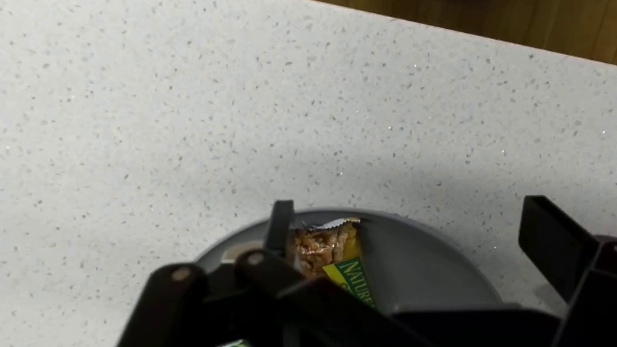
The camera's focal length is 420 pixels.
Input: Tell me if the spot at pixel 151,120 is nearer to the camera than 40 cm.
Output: Yes
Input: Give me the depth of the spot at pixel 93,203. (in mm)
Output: 296 mm
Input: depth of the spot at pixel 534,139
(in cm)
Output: 26.7 cm
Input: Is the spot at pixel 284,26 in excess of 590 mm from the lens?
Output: No
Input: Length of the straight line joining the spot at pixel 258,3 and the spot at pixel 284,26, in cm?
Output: 2.1 cm
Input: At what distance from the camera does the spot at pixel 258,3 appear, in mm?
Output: 263 mm
